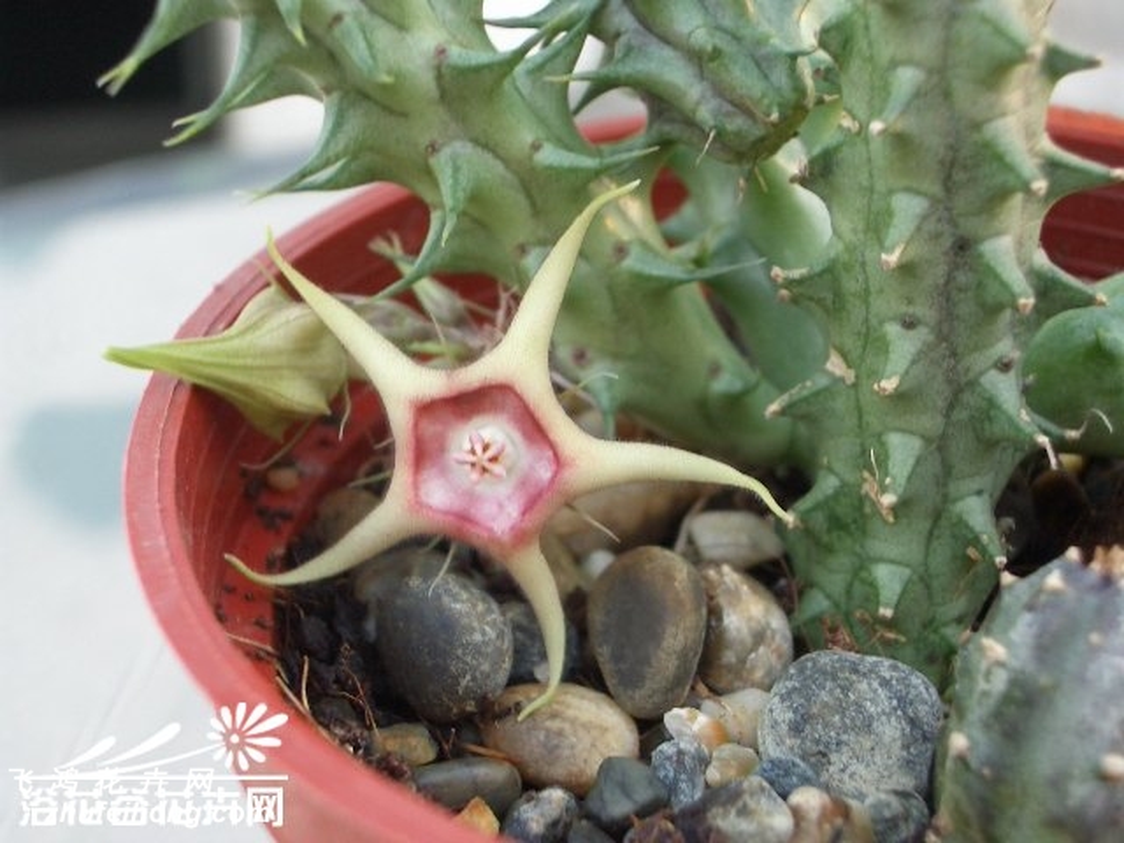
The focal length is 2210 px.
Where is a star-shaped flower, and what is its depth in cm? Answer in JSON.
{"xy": [492, 446], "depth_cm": 18.2}
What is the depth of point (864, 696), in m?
0.186
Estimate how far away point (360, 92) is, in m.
0.188
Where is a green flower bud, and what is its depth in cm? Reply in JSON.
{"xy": [257, 362], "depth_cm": 20.1}
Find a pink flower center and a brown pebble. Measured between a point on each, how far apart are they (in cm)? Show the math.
Pink flower center: at (482, 464), depth ~ 18.2 cm
Brown pebble: at (559, 734), depth ~ 19.2 cm
Offset across the image ~ 2.5 cm
Depth offset = 19.2 - 18.2 = 1.0 cm
Total distance = sqrt(offset across the image**2 + depth offset**2) = sqrt(2.5**2 + 1.0**2) = 2.7 cm
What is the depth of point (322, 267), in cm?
22.5
